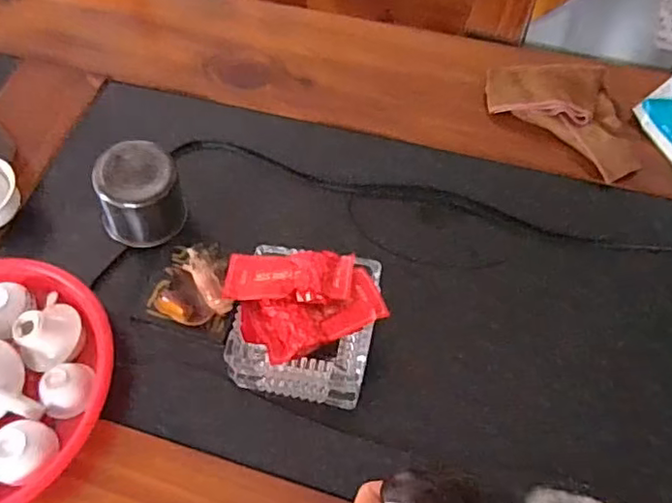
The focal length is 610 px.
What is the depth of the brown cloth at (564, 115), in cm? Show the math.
Endpoints: (487, 72), (640, 165)
Physical size ≈ 20.8 cm
Size in pixels = √((640 − 487)² + (165 − 72)²) = 179 px
Distance = focal length × physical size ÷ size in pixels = 610 × 20.8 ÷ 179 = 70.9 cm
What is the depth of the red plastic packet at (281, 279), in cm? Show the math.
Endpoints: (225, 275), (352, 278)
Physical size ≈ 11.3 cm
Size in pixels = √((352 − 225)² + (278 − 275)²) = 127 px
Distance = focal length × physical size ÷ size in pixels = 610 × 11.3 ÷ 127 = 54.3 cm
